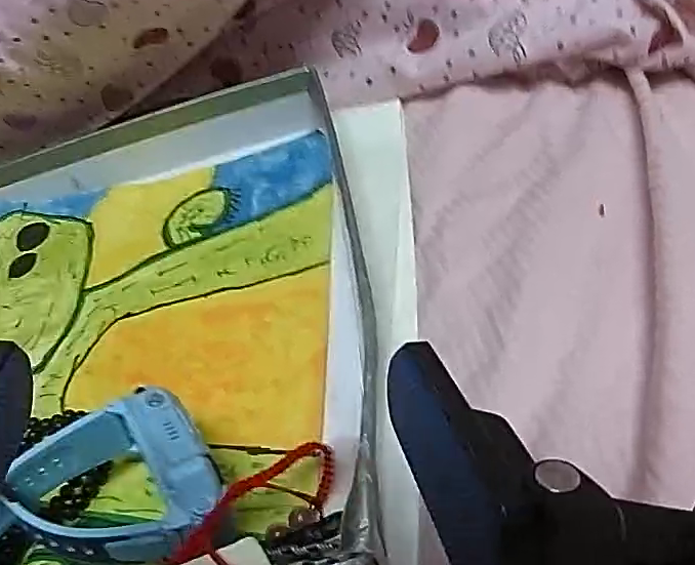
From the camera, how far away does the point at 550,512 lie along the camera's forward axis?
0.077m

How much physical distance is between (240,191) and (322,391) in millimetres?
130

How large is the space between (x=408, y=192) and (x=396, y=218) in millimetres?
17

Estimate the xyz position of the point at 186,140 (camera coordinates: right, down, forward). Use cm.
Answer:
(-8.7, -7.6, 32.6)

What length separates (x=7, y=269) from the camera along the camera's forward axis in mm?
315

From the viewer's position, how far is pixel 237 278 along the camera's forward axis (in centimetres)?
26.8

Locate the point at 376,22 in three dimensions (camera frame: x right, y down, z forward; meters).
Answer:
(0.020, -0.140, 0.325)

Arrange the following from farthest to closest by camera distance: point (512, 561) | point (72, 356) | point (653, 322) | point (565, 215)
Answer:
point (72, 356) > point (565, 215) > point (653, 322) > point (512, 561)

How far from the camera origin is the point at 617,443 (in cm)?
16.8

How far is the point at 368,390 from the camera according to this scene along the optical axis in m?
0.202

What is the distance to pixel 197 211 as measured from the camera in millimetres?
306

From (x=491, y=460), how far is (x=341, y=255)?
17.9cm

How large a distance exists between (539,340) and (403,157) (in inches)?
5.14

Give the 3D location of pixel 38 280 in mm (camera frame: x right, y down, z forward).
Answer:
(-159, 2, 300)

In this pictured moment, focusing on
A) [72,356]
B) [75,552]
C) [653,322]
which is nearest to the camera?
[75,552]

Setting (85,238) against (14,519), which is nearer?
(14,519)

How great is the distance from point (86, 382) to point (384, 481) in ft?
0.443

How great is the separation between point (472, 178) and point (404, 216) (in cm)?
3.4

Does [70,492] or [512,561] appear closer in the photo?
[512,561]

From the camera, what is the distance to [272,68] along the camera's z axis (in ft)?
1.216

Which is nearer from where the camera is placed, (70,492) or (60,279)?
(70,492)

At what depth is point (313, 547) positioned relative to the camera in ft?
0.518

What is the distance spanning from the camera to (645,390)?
0.578ft
